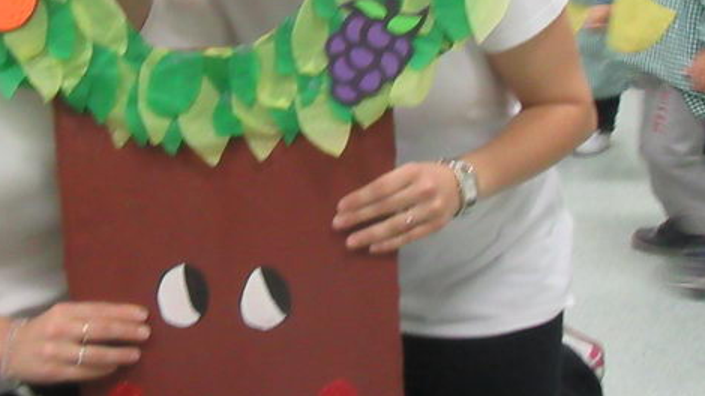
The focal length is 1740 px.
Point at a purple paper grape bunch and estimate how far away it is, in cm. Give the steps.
Location: (369, 48)
Opposite edges: (336, 101), (398, 0)
Apparent span = √((398 − 336)² + (101 − 0)²) = 119 px
Physical span ≈ 13.4 cm
Depth = focal length × physical span / apparent span = 1740 × 13.4 / 119 = 195.9 cm
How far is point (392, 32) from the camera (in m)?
1.98
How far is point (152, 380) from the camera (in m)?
2.02
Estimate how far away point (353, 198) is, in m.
2.00
